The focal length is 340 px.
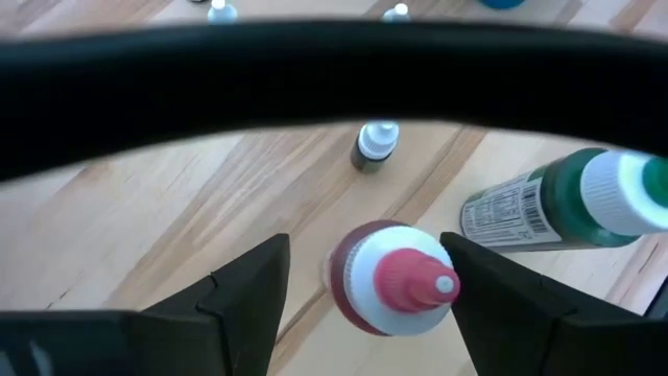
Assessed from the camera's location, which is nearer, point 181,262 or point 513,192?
point 513,192

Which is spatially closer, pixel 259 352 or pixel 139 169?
pixel 259 352

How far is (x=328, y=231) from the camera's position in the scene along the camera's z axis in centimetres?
18.4

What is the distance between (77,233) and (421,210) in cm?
18.4

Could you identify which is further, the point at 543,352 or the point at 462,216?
the point at 462,216

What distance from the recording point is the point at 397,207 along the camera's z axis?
0.188 m

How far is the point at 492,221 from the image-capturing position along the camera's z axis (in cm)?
15.5

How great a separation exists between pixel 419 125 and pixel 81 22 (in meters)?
0.209

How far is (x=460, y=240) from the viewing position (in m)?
0.097

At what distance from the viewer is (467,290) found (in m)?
0.085

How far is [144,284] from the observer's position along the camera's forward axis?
0.570 ft

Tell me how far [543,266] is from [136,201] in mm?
226

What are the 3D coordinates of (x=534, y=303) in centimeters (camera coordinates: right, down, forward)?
(3.6, 2.1, 6.2)

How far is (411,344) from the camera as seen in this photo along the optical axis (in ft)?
0.575

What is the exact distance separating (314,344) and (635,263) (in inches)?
7.27

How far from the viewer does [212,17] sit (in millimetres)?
198

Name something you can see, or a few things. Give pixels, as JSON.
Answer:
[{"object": "upright red-capped food coloring bottle", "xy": [391, 282]}]

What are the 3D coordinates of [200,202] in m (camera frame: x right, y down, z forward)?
(-0.074, 0.006, 0.183)
